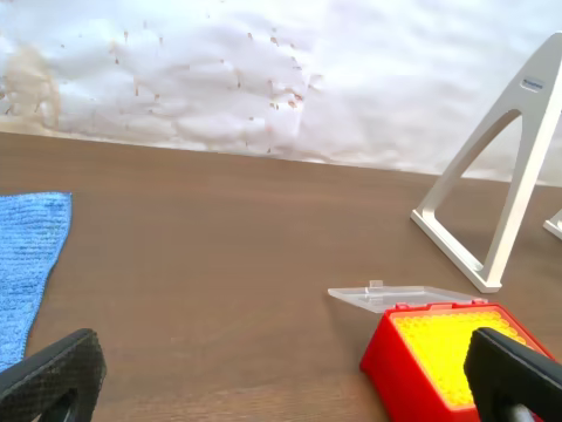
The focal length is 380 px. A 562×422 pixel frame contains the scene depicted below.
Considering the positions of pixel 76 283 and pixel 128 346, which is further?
pixel 76 283

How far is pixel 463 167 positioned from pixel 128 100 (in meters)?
0.471

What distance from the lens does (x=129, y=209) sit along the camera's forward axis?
42.2cm

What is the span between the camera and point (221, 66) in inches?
21.92

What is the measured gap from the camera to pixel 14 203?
1.204 feet

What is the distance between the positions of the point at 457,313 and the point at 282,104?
0.419 m

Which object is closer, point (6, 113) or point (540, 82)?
point (540, 82)

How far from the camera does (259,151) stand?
2.098 feet

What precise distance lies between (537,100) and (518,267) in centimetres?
23.3

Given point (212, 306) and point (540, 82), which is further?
point (540, 82)

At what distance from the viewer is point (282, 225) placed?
1.544 feet

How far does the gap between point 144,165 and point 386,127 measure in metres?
0.428

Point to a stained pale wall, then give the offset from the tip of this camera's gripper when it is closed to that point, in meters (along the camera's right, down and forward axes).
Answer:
[201,70], offset (-0.114, -0.240, 0.455)

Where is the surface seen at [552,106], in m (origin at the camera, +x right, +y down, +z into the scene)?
(0.282, -0.109, 0.396)

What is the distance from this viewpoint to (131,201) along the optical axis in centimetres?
43.7

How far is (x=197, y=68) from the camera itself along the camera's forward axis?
0.548m

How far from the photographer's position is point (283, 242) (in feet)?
1.446

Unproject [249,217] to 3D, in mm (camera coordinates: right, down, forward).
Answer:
(-38, 8, 469)
